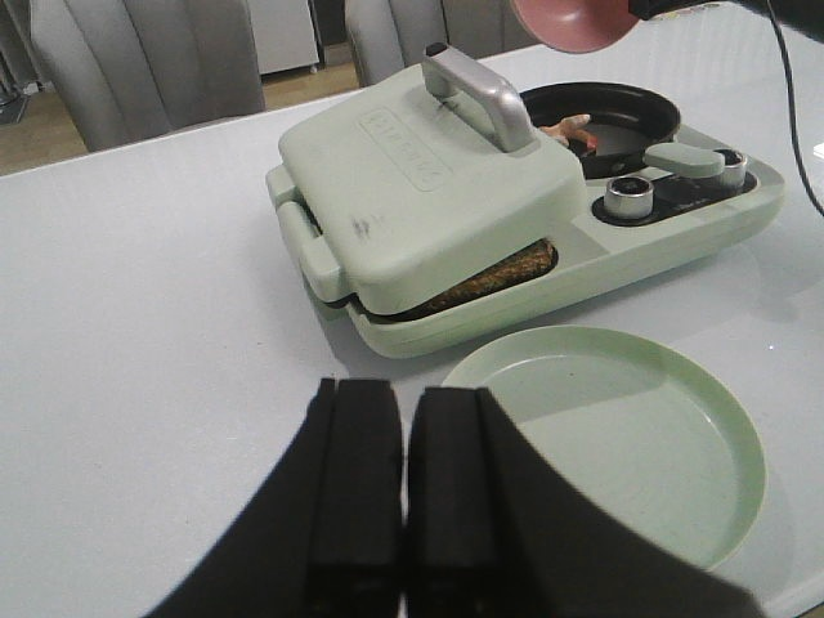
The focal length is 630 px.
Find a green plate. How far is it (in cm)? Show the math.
Location: (639, 428)
Endpoints: (518, 333), (755, 519)
Size in pixels = √((755 - 518)² + (519 - 333)²) = 301 px
Physical size ≈ 17.0 cm
Distance from the camera = focal length · physical size / size in pixels = 630 · 17.0 / 301 = 35.6 cm
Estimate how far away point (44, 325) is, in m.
0.54
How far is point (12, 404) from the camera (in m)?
0.46
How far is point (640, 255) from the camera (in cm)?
44.2
